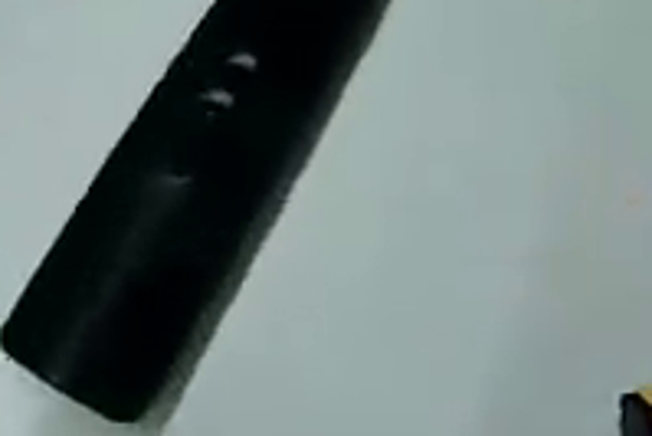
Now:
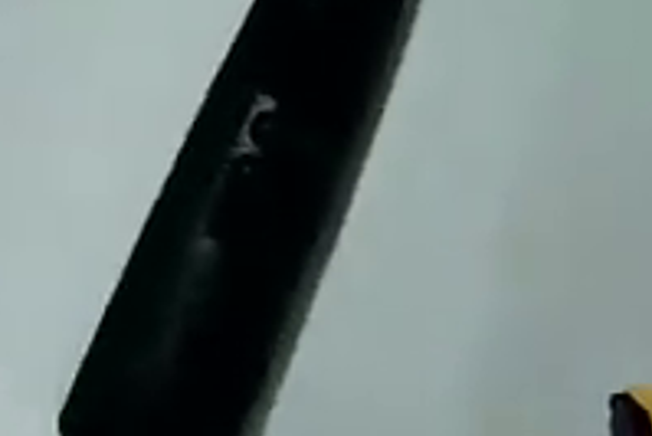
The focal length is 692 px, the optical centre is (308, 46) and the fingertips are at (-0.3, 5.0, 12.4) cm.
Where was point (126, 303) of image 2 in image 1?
[80, 228]
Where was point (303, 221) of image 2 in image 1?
[260, 168]
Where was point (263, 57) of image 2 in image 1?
[242, 18]
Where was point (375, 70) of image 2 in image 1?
[346, 40]
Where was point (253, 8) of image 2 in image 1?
out of view
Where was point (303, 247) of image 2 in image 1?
[257, 193]
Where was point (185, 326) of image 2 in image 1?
[136, 254]
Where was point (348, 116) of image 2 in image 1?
[315, 77]
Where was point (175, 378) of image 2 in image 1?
[117, 301]
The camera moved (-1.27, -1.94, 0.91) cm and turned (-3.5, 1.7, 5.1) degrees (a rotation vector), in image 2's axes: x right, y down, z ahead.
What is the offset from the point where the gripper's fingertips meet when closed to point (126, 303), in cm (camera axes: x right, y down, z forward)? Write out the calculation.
Match in image 1: (80, 228)
Lens distortion: large, but it mostly cancels out here
Corrected for the turn = (80, 228) rotated by (3.5, -1.7, -5.1) degrees = (76, 205)
Disparity in y = 205 − 303 = -98 px
Pixels from centre = 205 − 46 = 159 px
Depth = (focal length × move down − pixels from centre × move ahead) / disparity = (692 × (-1.94) − 159 × 0.91) / (-98) = (-1342.48 − 144.69) / (-98) = -1487.17 / (-98) = 15.2 cm
Right of the camera ≈ -4.3 cm
Down from the camera ≈ 6.0 cm
From the fingertips = (right, down, depth) − fingertips = (-4.3, 6.0, 15.2) − (-0.3, 5.0, 12.4) = (-4.0, 1.0, 2.8) cm
Between the fingers? no
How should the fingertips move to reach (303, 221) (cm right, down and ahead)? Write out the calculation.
Match in image 1: (260, 168)
Lens distortion: small
Corrected for the turn = (260, 168) rotated by (3.5, -1.7, -5.1) degrees = (249, 130)
Disparity in y = 130 − 221 = -91 px
Pixels from centre = 130 − 46 = 84 px
Depth = (focal length × move down − pixels from centre × move ahead) / disparity = (692 × (-1.94) − 84 × 0.91) / (-91) = (-1342.48 − 76.44) / (-91) = -1418.92 / (-91) = 15.6 cm
Right of the camera = (x − centre x) × depth / focal length = (303 − 308) × 15.6 / 692 = -0.1 cm
Down from the camera = (y − centre y) × depth / focal length = (221 − 46) × 15.6 / 692 = 3.9 cm
From the fingertips = (right, down, depth) − fingertips = (-0.1, 3.9, 15.6) − (-0.3, 5.0, 12.4) = (0.2, -1.1, 3.2) cm
Between the fingers? no
